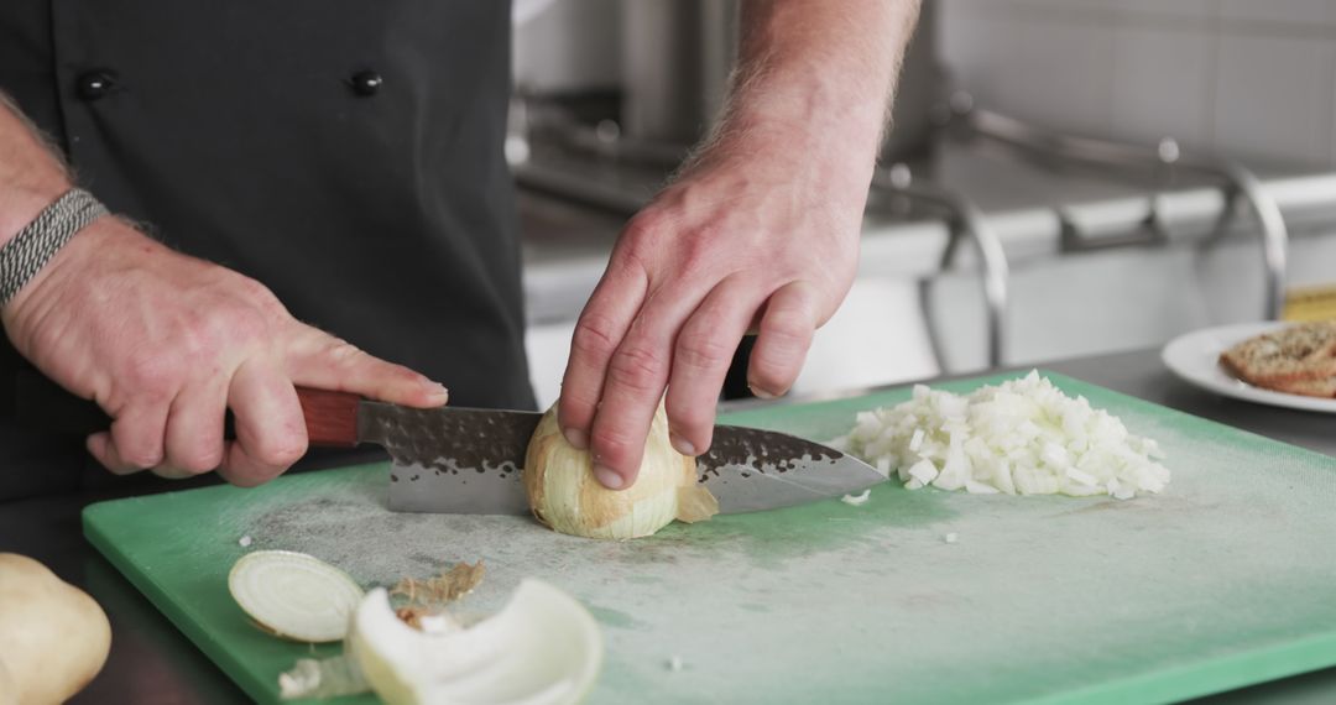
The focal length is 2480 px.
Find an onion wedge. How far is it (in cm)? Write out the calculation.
Location: (295, 594)
Edge pixels: (229, 574), (351, 614)
Apparent size = sqrt((351 - 229)^2 + (614 - 574)^2) = 128 px
Physical size ≈ 4.4 cm
Distance = focal length * physical size / apparent size = 2480 * 4.4 / 128 = 85.2 cm
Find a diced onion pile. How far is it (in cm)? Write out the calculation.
Location: (1007, 443)
Edge pixels: (839, 438), (1163, 457)
Apparent size = sqrt((1163 - 839)^2 + (457 - 438)^2) = 325 px
Physical size ≈ 13.2 cm
Distance = focal length * physical size / apparent size = 2480 * 13.2 / 325 = 100.7 cm
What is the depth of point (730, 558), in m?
0.928
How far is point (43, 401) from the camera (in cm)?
98.1
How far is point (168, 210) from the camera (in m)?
1.103
